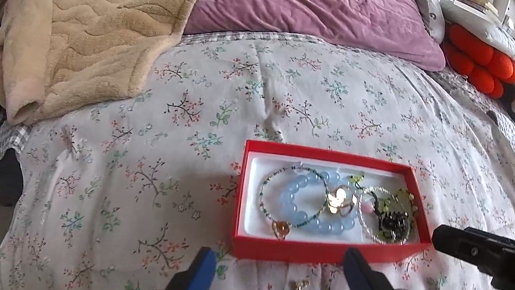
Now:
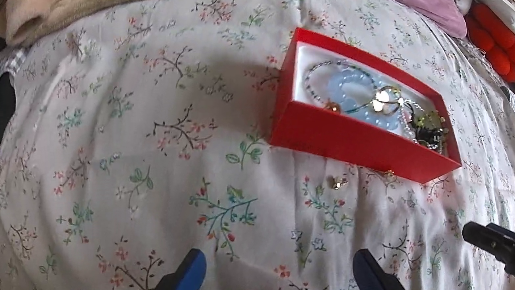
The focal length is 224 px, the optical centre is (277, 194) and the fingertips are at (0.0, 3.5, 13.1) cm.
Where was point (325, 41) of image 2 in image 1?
[278, 147]
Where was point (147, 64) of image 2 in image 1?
[129, 178]
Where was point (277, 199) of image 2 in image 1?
out of view
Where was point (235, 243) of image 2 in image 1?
out of view
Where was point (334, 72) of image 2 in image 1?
[288, 179]
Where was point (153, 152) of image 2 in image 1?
[139, 269]
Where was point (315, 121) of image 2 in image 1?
[263, 247]
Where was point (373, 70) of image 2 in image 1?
[331, 165]
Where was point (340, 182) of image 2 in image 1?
[301, 286]
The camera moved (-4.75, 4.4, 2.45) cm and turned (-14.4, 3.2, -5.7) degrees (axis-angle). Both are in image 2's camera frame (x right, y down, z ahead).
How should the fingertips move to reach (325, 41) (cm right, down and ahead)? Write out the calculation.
Same point in image 1: (278, 147)
Lens distortion: too large to triangulate
Estimated depth ≈ 16.3 cm
Right of the camera ≈ 4.3 cm
Down from the camera ≈ -13.7 cm
From the fingertips = (right, down, depth) - fingertips = (4.3, -13.7, 16.3) - (0.0, 3.5, 13.1) = (4.3, -17.2, 3.2) cm
Between the fingers? no
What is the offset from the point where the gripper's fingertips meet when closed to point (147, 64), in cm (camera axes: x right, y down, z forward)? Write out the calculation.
Same point in image 1: (129, 178)
Lens distortion: too large to triangulate
Estimated depth ≈ 17.6 cm
Right of the camera ≈ -13.6 cm
Down from the camera ≈ -13.7 cm
From the fingertips = (right, down, depth) - fingertips = (-13.6, -13.7, 17.6) - (0.0, 3.5, 13.1) = (-13.6, -17.2, 4.5) cm
Between the fingers? no
